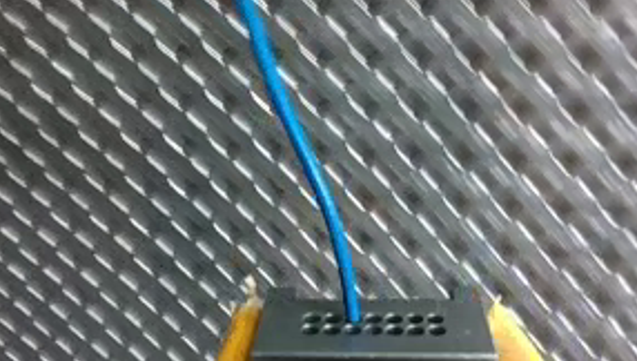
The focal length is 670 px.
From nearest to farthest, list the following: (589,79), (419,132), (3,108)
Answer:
(589,79)
(419,132)
(3,108)

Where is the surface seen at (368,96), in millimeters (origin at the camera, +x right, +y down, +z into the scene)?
(20, -33, 268)

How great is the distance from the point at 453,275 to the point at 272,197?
0.276 feet

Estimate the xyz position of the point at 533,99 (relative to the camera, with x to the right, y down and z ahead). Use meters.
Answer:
(0.081, -0.031, 0.251)

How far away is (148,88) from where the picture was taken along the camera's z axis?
29.3 cm

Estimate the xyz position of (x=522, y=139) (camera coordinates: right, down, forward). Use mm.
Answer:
(78, -16, 256)

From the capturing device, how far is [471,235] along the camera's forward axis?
0.892ft

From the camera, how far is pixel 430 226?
0.275m

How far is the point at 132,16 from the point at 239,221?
95 millimetres

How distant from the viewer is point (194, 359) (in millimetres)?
327

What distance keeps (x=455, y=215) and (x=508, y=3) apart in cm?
8.3

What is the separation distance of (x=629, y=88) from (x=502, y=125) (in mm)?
47

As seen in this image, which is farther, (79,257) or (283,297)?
(79,257)

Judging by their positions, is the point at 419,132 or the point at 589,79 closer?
the point at 589,79

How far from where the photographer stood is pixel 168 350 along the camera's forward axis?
329 mm

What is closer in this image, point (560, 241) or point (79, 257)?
point (560, 241)

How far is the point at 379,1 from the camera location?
0.257 metres

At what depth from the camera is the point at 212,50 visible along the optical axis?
281mm

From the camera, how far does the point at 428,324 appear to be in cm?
11.6

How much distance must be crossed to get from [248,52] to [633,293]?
0.183 meters

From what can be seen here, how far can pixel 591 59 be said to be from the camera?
24.2 centimetres

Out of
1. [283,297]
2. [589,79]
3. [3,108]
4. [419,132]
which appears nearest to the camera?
[283,297]

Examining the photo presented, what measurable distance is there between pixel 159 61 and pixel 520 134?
0.150 m
